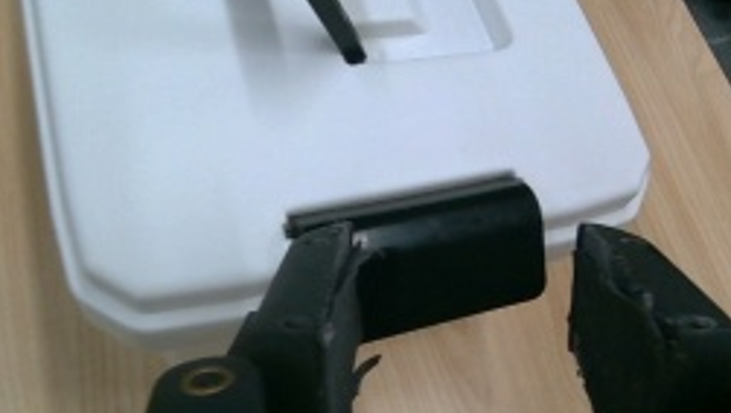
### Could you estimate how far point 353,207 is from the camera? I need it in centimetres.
17.1 centimetres

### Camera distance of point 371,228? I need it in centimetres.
16.4 centimetres

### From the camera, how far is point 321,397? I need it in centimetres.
7.2 centimetres

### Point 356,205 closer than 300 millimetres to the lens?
yep

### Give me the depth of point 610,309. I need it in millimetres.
83 millimetres

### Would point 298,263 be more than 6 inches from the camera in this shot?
nope

